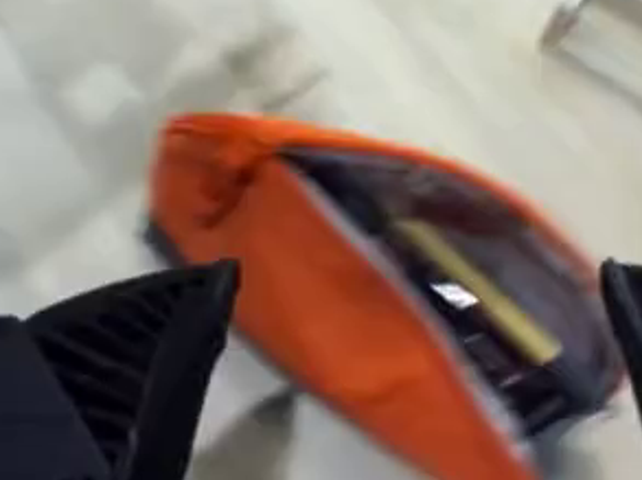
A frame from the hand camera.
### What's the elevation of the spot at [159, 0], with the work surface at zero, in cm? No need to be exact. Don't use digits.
Zero centimetres

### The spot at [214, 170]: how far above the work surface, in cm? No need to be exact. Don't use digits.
Eight centimetres

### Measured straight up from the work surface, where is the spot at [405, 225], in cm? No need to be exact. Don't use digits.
Four centimetres

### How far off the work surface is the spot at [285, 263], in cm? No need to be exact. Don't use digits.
Six centimetres

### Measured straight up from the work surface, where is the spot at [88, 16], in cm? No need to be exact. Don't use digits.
Zero centimetres

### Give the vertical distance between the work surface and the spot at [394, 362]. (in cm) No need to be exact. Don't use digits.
Seven centimetres

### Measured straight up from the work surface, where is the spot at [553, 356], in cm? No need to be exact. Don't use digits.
Five centimetres

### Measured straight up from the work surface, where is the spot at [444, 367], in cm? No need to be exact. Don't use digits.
Eight centimetres

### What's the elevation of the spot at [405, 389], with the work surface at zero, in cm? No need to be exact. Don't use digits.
Six centimetres

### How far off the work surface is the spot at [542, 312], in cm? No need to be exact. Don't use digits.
Five centimetres

